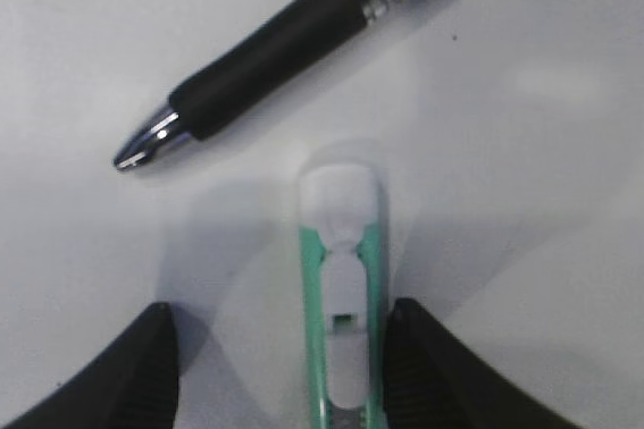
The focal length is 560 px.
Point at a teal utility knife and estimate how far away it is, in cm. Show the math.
Position in the image: (340, 192)
Endpoints: (306, 329), (381, 327)
Size in the image = sqrt((381 - 306)^2 + (329 - 327)^2) = 75 px
True size: about 1.6 cm
Depth = focal length * true size / size in the image = 560 * 1.6 / 75 = 11.9 cm
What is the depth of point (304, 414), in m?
0.127
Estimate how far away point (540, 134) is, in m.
0.115
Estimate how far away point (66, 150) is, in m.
0.111
